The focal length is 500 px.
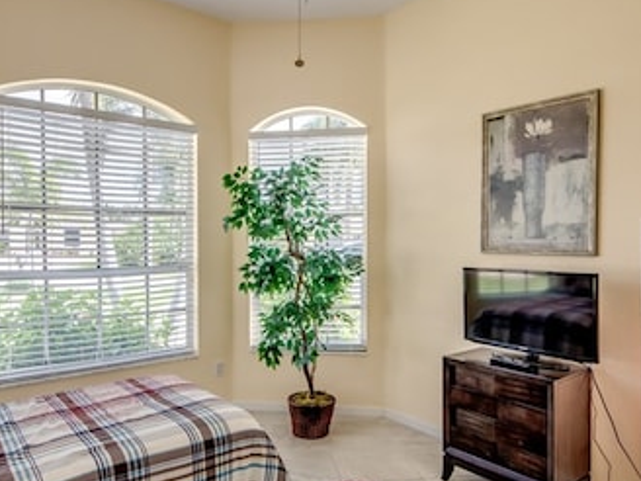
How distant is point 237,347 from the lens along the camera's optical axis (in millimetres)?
4016

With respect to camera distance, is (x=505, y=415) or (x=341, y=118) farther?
(x=341, y=118)

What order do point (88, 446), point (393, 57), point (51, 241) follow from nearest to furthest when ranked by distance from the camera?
1. point (88, 446)
2. point (51, 241)
3. point (393, 57)

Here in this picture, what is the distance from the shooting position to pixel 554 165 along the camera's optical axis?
9.39ft

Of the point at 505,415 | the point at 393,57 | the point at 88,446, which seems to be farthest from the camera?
the point at 393,57

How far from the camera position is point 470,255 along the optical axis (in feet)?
10.9

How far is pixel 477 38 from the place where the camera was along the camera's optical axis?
10.8 ft

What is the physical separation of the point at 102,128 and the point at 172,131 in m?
0.51

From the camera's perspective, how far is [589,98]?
273 centimetres

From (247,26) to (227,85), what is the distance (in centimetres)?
48

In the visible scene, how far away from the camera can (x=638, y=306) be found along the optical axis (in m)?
2.53

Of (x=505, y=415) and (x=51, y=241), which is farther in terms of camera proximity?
(x=51, y=241)

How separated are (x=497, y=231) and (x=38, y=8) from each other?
3.21 m

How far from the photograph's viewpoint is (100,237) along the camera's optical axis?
3477 millimetres

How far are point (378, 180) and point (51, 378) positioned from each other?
2710 millimetres

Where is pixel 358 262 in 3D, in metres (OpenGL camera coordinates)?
(0.27, -0.17, -3.58)

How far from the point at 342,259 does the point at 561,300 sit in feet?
5.01

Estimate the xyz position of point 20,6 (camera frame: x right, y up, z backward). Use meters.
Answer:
(-1.86, 1.44, -3.12)

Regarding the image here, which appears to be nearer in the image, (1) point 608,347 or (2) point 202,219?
(1) point 608,347

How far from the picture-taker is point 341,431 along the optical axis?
3651 millimetres

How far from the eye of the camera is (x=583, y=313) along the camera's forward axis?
247cm

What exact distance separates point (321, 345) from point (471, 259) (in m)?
1.26

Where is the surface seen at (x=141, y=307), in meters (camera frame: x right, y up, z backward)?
(-1.33, -0.51, -3.65)
